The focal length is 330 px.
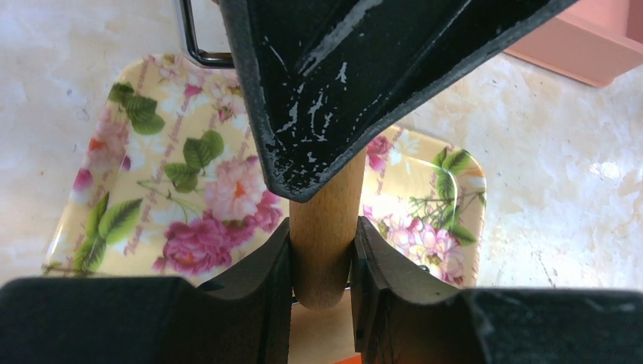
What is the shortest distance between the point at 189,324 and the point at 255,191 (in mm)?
144

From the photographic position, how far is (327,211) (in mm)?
103

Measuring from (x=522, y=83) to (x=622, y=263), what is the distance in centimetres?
15.3

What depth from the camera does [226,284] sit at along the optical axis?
73 millimetres

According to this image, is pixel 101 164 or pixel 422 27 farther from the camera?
pixel 101 164

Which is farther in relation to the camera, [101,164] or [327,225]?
[101,164]

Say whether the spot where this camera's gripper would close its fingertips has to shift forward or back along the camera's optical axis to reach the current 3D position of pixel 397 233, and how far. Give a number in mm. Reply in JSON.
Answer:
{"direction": "forward", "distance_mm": 47}

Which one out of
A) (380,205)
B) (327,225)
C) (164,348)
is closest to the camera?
(164,348)

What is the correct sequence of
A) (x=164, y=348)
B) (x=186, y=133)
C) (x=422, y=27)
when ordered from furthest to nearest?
(x=186, y=133), (x=422, y=27), (x=164, y=348)

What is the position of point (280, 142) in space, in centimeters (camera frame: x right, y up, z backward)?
(-1.0, 0.9, -7.3)

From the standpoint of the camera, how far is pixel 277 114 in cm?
6.8

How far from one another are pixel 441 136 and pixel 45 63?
228mm

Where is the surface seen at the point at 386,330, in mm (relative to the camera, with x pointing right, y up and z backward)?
(11, -28, -61)

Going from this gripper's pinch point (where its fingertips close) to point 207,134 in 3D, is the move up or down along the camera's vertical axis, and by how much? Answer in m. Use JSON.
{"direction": "up", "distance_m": 0.045}

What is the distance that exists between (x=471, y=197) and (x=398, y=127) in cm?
6.5

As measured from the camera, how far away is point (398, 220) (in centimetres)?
19.7

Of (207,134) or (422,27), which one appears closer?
(422,27)

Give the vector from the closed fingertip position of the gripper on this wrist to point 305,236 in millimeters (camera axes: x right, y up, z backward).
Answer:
(-7, 1, 40)

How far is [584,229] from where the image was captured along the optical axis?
0.779 feet

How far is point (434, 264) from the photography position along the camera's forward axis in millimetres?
200

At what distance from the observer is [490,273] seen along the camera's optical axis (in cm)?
21.2

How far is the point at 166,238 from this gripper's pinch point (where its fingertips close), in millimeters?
83

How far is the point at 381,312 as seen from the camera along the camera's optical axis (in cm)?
6.6

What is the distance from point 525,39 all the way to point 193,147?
23.2cm

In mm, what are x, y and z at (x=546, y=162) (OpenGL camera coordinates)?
(160, 14, -237)

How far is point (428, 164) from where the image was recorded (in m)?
0.209
